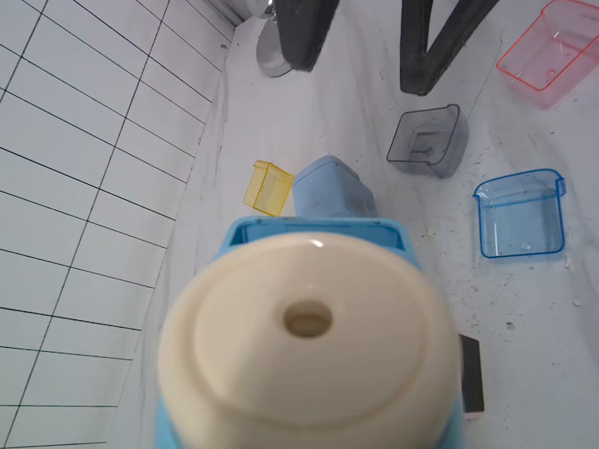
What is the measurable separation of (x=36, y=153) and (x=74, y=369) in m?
0.335

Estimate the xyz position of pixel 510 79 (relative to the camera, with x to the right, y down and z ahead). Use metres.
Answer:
(0.182, -0.117, 0.297)

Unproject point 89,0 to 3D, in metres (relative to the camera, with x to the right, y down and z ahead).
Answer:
(-0.356, -0.356, 0.585)

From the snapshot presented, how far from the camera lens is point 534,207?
252 mm

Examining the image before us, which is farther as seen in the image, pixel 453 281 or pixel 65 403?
pixel 65 403

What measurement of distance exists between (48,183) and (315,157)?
0.440 meters

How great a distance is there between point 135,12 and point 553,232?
73.2cm

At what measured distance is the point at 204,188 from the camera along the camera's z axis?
56.7 centimetres

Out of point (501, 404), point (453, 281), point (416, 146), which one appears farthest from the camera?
point (416, 146)

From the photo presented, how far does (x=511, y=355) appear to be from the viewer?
230 mm

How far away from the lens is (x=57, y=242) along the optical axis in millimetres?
550

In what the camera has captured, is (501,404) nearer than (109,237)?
Yes

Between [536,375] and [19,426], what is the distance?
682mm

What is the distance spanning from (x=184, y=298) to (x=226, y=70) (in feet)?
2.184

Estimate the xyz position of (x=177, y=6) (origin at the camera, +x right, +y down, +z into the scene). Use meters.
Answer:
(-0.248, -0.414, 0.700)

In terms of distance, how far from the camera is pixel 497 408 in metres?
0.225

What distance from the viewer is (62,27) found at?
1.824 ft

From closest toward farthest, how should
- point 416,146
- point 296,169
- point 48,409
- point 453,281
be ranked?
1. point 453,281
2. point 416,146
3. point 296,169
4. point 48,409

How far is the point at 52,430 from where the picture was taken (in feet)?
1.764

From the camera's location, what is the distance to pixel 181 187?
24.39 inches

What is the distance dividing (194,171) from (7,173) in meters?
0.269

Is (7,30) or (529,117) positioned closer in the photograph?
(529,117)

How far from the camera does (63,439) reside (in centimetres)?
54.7
